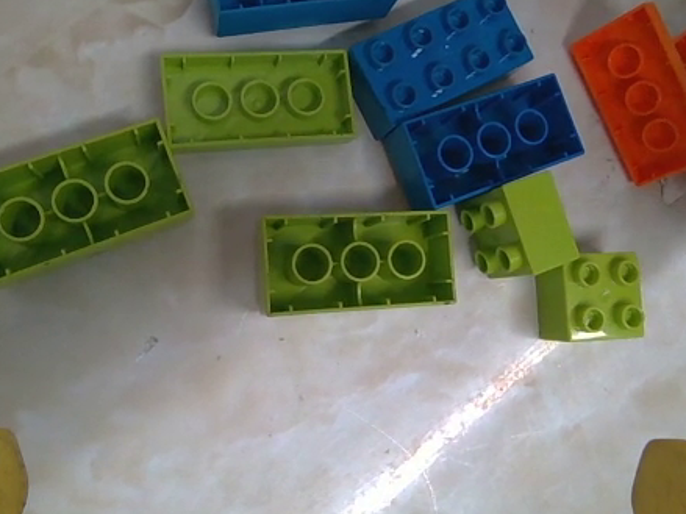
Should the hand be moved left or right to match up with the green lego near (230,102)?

From what I can see, left.

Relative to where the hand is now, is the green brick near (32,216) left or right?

I'd say left.

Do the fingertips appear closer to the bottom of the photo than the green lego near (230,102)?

Yes.

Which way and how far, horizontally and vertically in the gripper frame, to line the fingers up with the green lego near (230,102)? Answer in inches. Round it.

It's 1 in to the left and 1 in up in the gripper's frame.

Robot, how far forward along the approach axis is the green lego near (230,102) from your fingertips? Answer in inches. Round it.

The green lego near (230,102) is 5 in ahead.

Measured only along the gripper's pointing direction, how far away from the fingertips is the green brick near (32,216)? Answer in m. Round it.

0.10 m or so.

